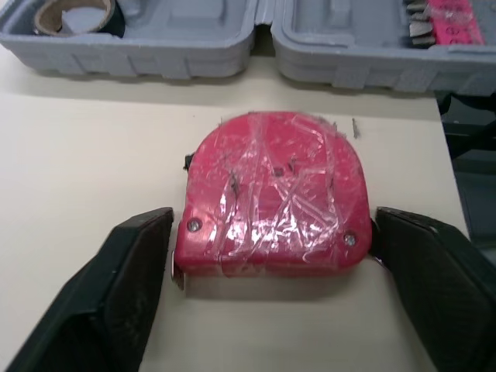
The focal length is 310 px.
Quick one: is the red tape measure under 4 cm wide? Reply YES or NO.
NO
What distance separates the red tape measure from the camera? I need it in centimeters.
8.9 cm
